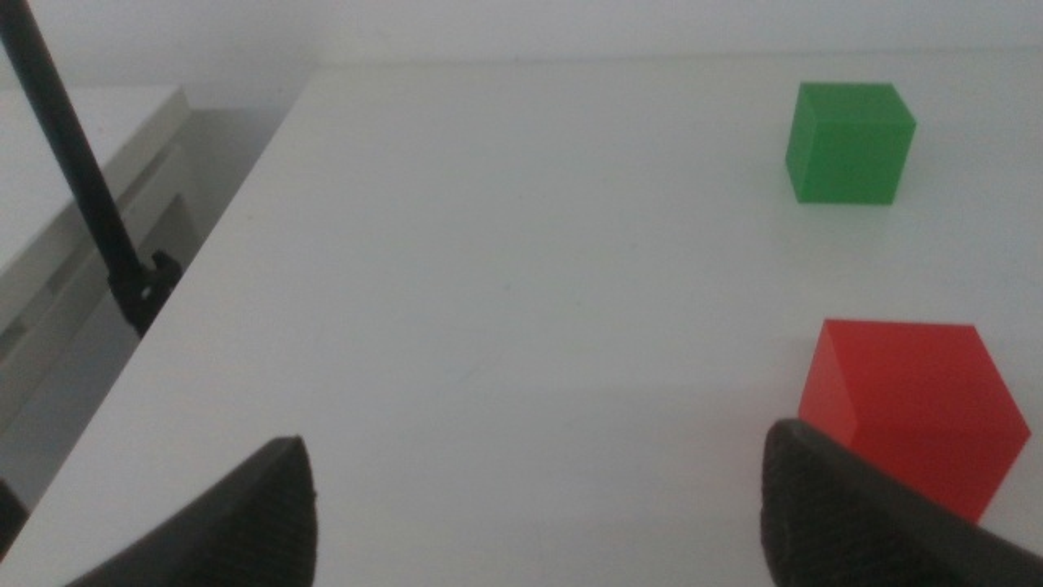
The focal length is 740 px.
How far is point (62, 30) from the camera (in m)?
0.599
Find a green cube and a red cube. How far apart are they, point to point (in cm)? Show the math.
Green cube: at (848, 141), depth ≈ 38.9 cm
Red cube: at (913, 413), depth ≈ 22.2 cm
Difference across the image ≈ 12.8 cm
Depth difference = 38.9 - 22.2 = 16.7 cm
Distance = √(difference across the image² + depth difference²) = √(12.8² + 16.7²) = 21.0 cm
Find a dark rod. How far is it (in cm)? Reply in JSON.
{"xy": [82, 181], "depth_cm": 36.3}
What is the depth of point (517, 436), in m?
0.293
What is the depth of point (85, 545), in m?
0.268
